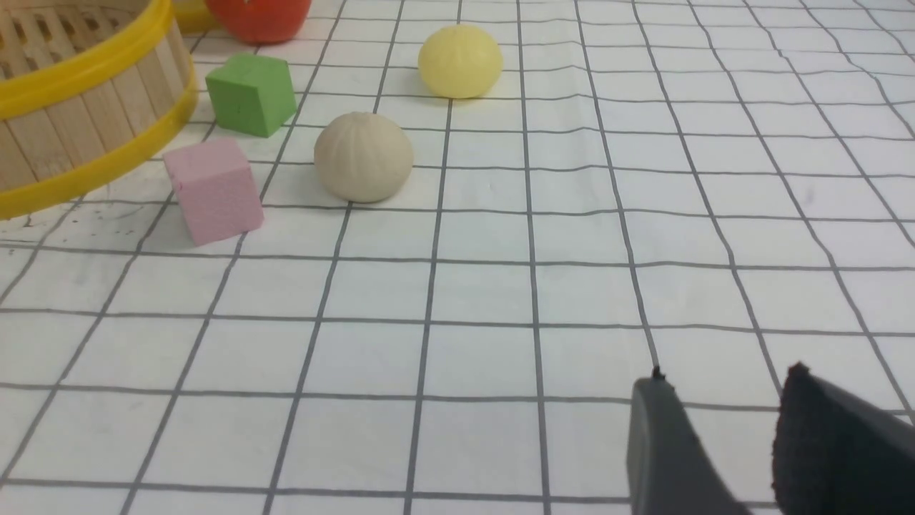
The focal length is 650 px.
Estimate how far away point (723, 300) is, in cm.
29.8
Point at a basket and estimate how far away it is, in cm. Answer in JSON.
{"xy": [96, 66], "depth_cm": 33.2}
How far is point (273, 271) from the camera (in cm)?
31.1
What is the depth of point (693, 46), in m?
0.491
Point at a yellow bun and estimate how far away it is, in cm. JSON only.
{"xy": [459, 52], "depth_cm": 40.7}
